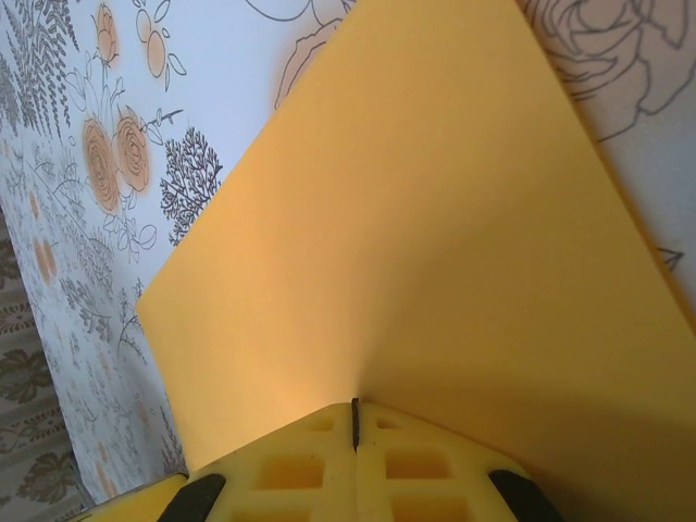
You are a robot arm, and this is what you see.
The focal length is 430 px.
**i need the depth for the spot at column 59, row 211
(Unit: inches)**
10.0

**What distance is the spot at column 562, row 456 from the camera at? (Unit: inches)**
2.5

**Distance of the spot at column 364, row 237 from the lens? (Unit: inches)**
3.2

**Check whether the distance from the camera to the spot at column 202, row 85 is below 7 inches. Answer yes or no.**
Yes.

**Compute the depth of the spot at column 265, row 110 in camera coordinates. (Unit: inches)**
3.7

